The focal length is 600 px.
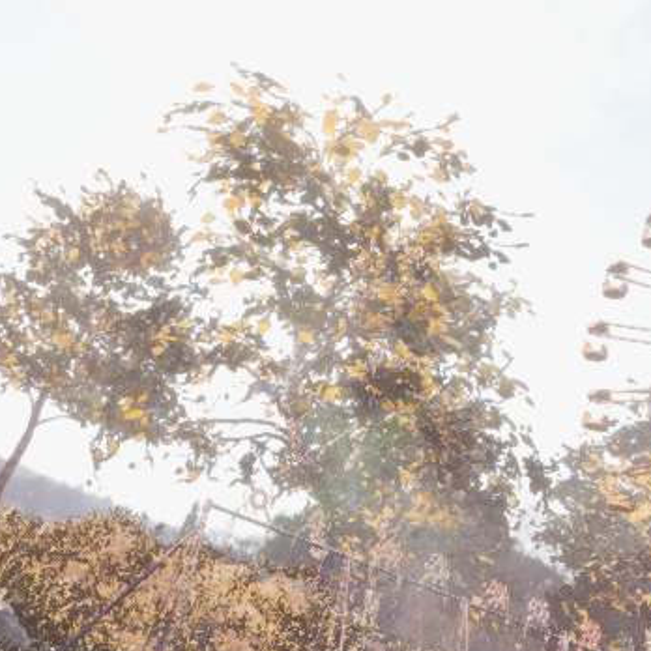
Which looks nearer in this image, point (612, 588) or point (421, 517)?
point (612, 588)

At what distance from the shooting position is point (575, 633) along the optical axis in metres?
57.1

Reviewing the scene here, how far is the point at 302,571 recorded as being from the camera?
124 ft

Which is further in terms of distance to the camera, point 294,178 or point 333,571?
point 333,571

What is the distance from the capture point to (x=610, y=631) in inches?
2211

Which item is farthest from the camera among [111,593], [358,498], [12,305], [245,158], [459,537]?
[459,537]

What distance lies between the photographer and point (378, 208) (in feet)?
94.5

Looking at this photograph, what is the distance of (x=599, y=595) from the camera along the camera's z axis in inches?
2152

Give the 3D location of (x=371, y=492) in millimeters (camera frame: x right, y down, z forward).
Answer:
(3908, 15815, 58201)

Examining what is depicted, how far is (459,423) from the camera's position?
35.0 meters

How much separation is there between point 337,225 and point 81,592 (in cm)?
2133

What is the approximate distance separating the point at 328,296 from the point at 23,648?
72.9ft

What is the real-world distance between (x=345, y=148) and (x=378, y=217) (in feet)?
12.2

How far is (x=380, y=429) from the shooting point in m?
39.0

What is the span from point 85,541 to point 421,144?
89.5 feet

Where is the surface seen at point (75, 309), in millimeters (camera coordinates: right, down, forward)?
(-19240, -1273, 43706)

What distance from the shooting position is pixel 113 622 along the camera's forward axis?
2694cm

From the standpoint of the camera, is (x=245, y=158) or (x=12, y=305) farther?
(x=12, y=305)

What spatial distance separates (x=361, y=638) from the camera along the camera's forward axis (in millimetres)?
31088

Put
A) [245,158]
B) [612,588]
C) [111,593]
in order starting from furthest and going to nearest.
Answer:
[612,588]
[111,593]
[245,158]

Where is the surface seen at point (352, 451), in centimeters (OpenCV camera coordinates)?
(162, 899, 4374)

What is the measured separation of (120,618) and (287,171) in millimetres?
21883

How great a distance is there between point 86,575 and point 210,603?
21.6ft
